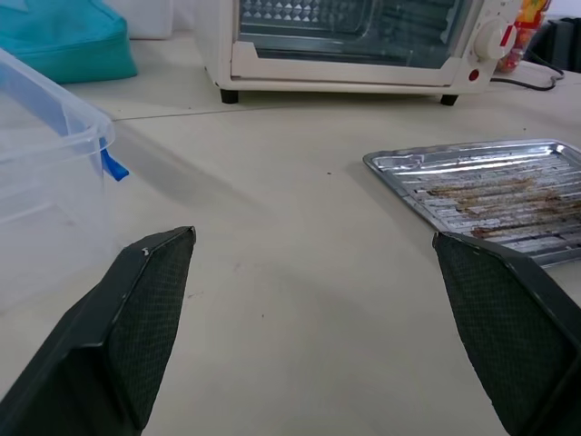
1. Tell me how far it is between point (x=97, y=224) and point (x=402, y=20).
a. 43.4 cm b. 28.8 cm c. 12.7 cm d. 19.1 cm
a
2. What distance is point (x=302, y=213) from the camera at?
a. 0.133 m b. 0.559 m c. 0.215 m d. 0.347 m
c
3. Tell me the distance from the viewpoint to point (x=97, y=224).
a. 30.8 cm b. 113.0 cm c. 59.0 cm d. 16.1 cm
d
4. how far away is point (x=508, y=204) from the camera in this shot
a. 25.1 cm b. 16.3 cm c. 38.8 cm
a
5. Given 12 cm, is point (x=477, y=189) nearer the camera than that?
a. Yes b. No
b
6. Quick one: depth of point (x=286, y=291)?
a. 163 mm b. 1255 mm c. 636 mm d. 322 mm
a
